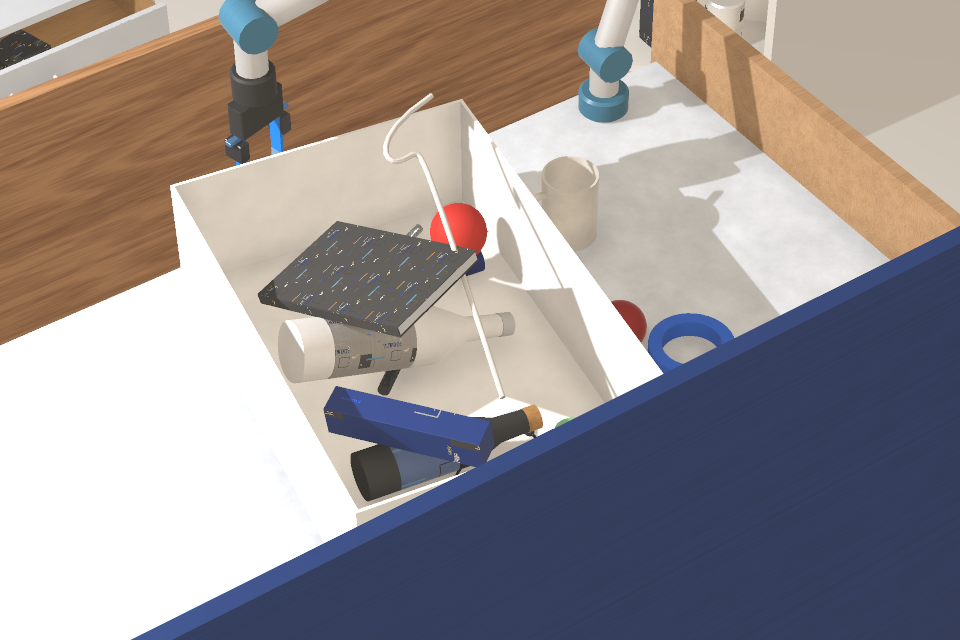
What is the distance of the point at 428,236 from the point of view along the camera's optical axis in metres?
3.13

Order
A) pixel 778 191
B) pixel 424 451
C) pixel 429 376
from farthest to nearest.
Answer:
pixel 778 191 → pixel 429 376 → pixel 424 451

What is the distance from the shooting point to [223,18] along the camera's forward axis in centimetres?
289.4

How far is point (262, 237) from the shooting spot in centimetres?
307.0

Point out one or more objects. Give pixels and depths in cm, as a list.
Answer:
- box (409, 427): 273.0 cm

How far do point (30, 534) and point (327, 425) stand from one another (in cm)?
36.8

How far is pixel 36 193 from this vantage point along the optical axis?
3045 mm

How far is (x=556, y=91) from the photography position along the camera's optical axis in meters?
3.51

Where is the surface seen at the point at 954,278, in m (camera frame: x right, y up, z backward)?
(0.481, 0.042, -2.401)

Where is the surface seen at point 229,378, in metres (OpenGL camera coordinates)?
(-0.312, -0.073, -2.946)

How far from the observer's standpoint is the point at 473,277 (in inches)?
120.89

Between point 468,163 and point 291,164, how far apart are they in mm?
247

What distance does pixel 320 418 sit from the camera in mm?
2891

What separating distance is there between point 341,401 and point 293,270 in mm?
221

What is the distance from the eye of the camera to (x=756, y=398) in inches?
91.37

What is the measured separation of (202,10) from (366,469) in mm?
2481

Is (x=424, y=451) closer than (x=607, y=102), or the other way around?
(x=424, y=451)

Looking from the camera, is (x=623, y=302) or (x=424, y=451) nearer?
(x=424, y=451)
